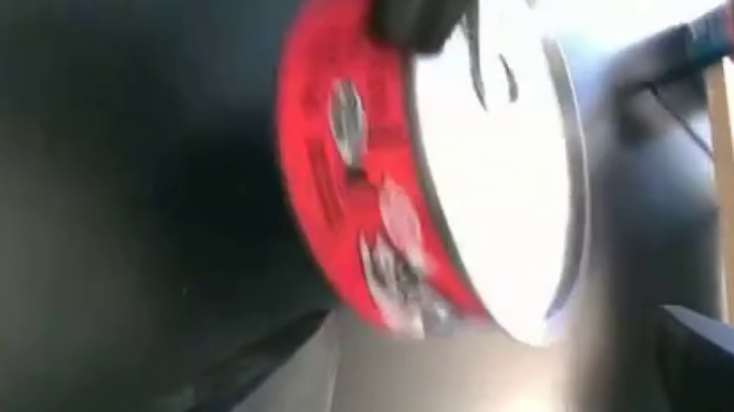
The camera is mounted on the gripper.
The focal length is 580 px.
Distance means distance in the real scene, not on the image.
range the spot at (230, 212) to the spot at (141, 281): 2.7 centimetres
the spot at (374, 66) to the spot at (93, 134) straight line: 7.2 centimetres
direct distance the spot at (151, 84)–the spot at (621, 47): 28.5 centimetres
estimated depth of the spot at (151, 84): 14.5 centimetres
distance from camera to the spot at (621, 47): 33.4 centimetres
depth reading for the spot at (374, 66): 9.4 centimetres
